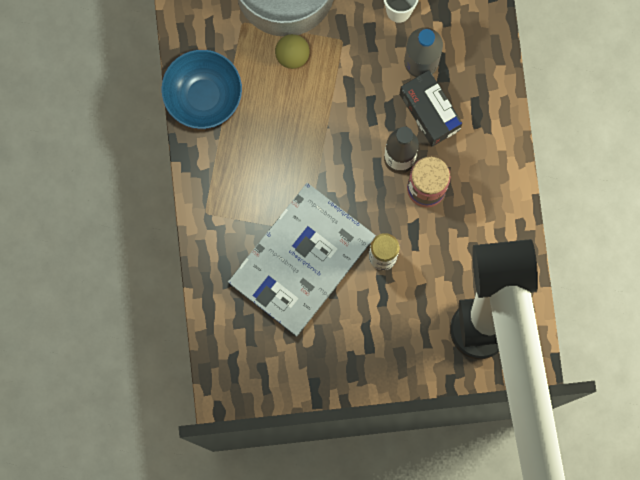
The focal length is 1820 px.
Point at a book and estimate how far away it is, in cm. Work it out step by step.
Location: (301, 259)
Edges: (262, 309), (341, 209)
Span in pixels = √((341 - 262)² + (309 - 209)²) = 127 px
Actual span ≈ 24.4 cm
Depth = focal length · actual span / span in pixels = 1820 · 24.4 / 127 = 349.7 cm
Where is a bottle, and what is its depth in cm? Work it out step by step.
Location: (401, 150)
Edges: (386, 146), (416, 154)
Span in pixels = √((416 - 386)² + (154 - 146)²) = 31 px
Actual span ≈ 5.7 cm
Depth = focal length · actual span / span in pixels = 1820 · 5.7 / 31 = 334.6 cm
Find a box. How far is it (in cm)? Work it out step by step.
Location: (430, 108)
Edges: (413, 80), (447, 136)
Span in pixels = √((447 - 413)² + (136 - 80)²) = 66 px
Actual span ≈ 12.6 cm
Depth = focal length · actual span / span in pixels = 1820 · 12.6 / 66 = 347.5 cm
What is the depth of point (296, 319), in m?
3.439
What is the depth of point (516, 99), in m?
3.522
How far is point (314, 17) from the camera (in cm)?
346.0
